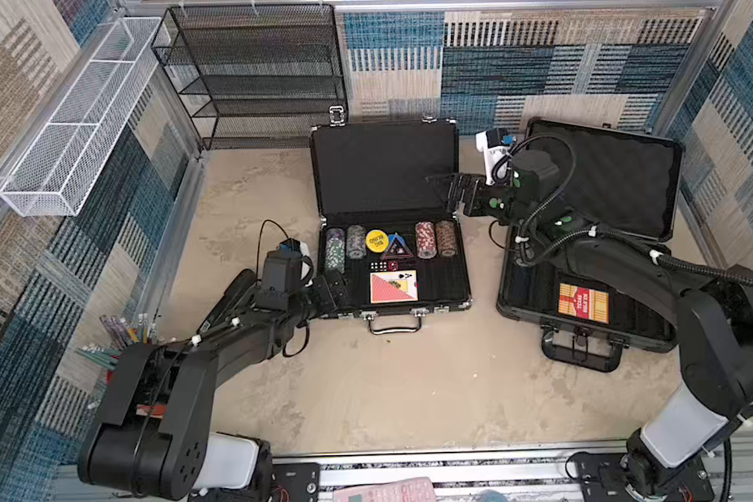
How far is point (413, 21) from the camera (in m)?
1.022
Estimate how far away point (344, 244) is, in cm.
99.2
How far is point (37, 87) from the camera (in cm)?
74.4
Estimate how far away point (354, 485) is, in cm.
76.6
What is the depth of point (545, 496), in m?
0.746
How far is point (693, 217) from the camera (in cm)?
111.8
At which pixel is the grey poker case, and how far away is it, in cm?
(585, 310), 90.4 cm
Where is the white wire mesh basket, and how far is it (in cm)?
(53, 176), 71.3 cm
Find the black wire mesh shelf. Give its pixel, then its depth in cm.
(253, 72), 111.6 cm
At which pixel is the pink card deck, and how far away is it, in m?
(386, 287), 0.945 m
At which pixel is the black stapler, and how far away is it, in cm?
(236, 294), 90.2 cm
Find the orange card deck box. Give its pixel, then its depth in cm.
(584, 303), 91.5 cm
